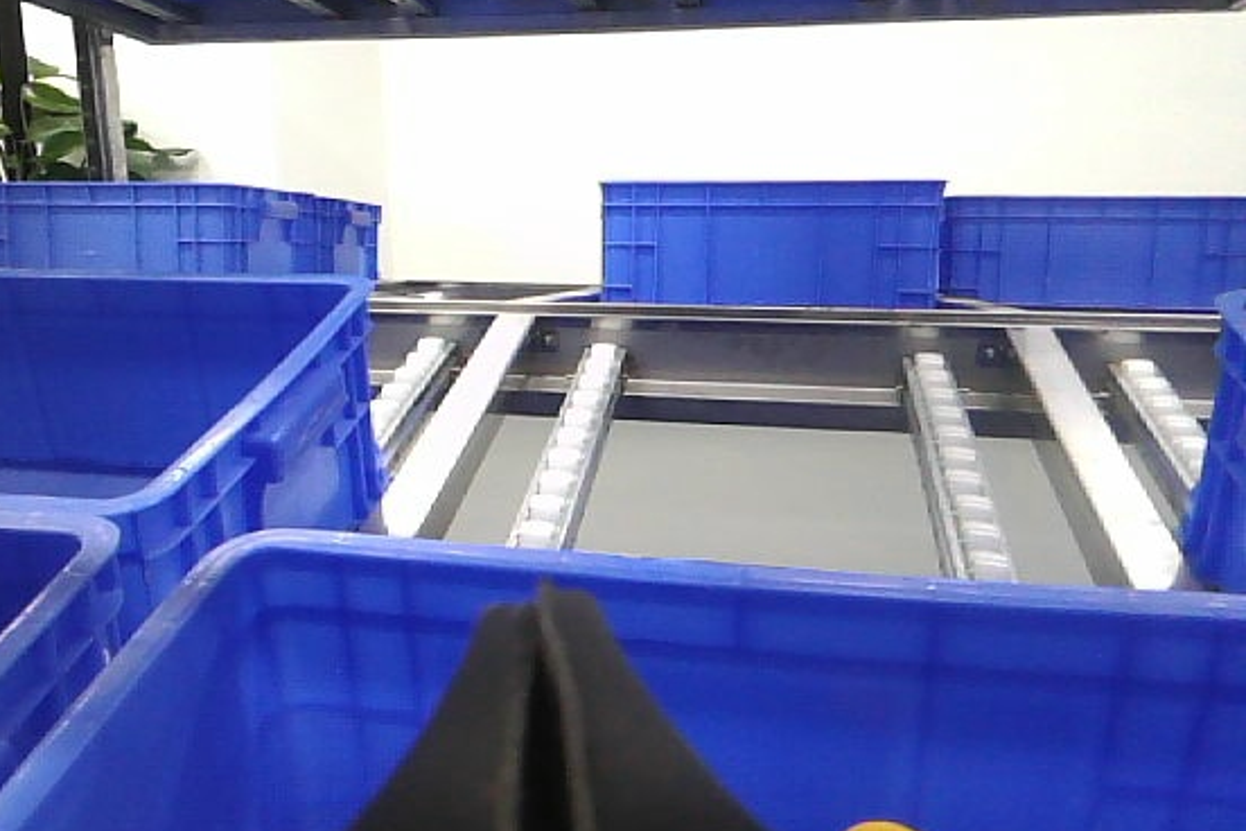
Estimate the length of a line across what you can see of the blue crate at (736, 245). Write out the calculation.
Actual size ≈ 41.9 cm
Opposite edges: (606, 243), (937, 243)
Size in pixels = 937 - 606 = 331 px
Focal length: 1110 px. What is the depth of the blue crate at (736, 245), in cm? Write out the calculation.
Depth = focal length × actual size / size in pixels = 1110 × 41.9 / 331 = 140.5 cm
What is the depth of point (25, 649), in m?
0.409
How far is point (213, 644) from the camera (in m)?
0.440
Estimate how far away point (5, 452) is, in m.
0.896
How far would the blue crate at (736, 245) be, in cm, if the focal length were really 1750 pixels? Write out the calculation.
Depth = focal length × actual size / size in pixels = 1750 × 41.9 / 331 = 221.5 cm
